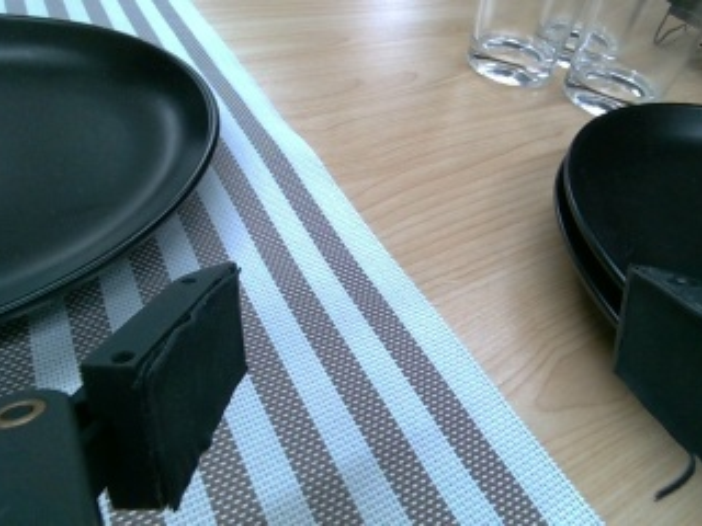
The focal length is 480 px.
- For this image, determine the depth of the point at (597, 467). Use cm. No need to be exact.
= 14
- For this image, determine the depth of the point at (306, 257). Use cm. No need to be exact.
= 19
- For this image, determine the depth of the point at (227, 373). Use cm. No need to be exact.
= 9
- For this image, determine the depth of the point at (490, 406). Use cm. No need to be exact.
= 15
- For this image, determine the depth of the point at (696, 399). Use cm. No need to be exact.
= 7
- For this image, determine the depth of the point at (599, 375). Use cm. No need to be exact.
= 17
